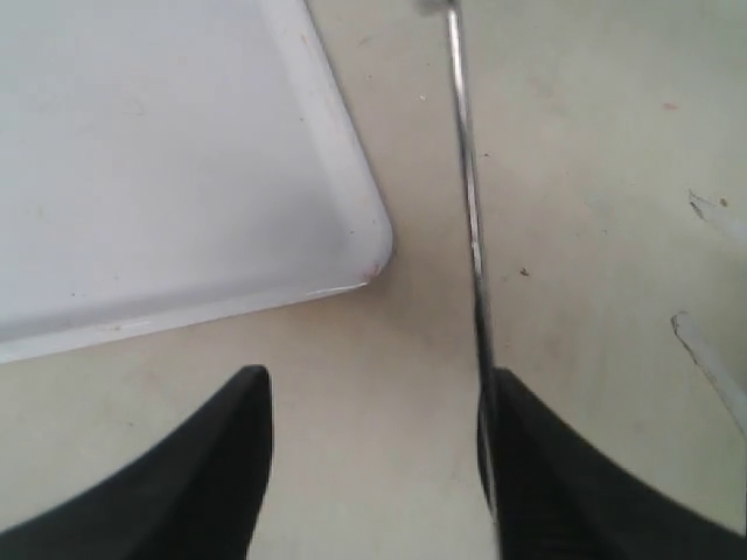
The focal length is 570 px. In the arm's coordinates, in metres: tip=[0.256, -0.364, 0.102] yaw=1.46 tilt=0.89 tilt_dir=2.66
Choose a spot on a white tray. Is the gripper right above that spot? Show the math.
White tray: pixel (188, 183)
Spot straight below the gripper: (253, 459)
Error right in the image: about -0.038 m
Error up in the image: about 0.109 m
Image right, in the arm's axes = (cos(yaw), sin(yaw)) = (cos(1.46), sin(1.46)) = (0.111, 0.994)
Image up, in the arm's axes = (-sin(yaw), cos(yaw)) = (-0.994, 0.111)
Move = error right * image right + error up * image up = -0.038 * (0.111, 0.994) + 0.109 * (-0.994, 0.111) = (-0.113, -0.026) m
New position = tip + move = (0.256, -0.364) + (-0.113, -0.026) = (0.143, -0.390) m
Distance to move = sqrt((-0.113)^2 + (-0.026)^2) = 0.116 m
Lined up (within 0.02 m)? 0.116 >= 0.02, so no
